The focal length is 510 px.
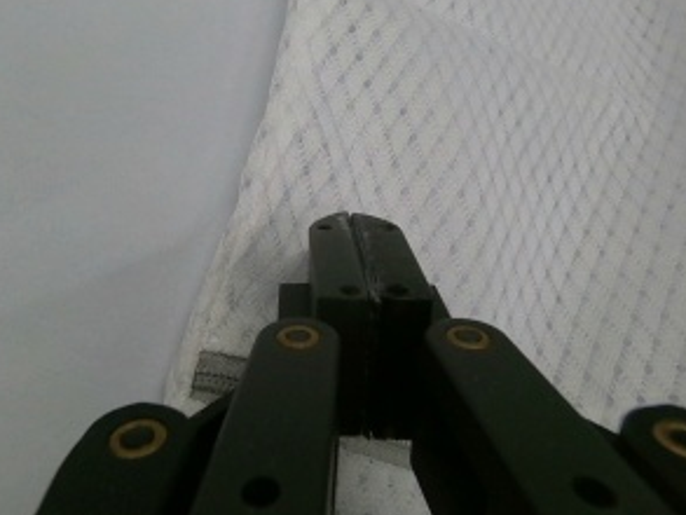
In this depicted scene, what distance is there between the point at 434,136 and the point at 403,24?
0.043 metres

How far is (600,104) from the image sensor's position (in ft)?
0.691

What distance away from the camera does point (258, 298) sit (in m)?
0.123

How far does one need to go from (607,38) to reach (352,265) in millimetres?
196

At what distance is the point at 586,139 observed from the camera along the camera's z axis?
0.202m

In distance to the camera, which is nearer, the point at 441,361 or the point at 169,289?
the point at 441,361

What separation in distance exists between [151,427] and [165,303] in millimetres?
72

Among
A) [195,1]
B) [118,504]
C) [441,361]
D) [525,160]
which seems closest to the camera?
[118,504]

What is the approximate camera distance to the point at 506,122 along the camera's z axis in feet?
0.610

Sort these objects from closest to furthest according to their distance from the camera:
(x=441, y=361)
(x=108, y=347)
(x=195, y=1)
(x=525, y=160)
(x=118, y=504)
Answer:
(x=118, y=504) → (x=441, y=361) → (x=108, y=347) → (x=195, y=1) → (x=525, y=160)

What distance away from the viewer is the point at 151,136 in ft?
0.443

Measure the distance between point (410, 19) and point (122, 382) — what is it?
0.150 metres

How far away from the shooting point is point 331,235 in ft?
0.332

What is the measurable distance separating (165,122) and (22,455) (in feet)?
0.294

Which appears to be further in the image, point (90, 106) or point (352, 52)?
point (352, 52)

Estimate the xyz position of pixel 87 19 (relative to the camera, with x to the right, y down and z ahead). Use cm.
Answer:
(-7.1, -6.6, 13.4)

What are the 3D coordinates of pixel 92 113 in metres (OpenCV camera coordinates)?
(-0.067, -0.039, 0.130)

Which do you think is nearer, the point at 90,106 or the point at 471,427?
the point at 471,427

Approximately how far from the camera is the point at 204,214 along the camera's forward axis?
0.448 feet

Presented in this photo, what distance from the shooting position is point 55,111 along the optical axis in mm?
126

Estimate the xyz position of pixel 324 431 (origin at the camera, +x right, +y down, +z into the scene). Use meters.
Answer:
(-0.002, 0.019, 0.056)

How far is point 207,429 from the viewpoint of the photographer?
0.206 ft
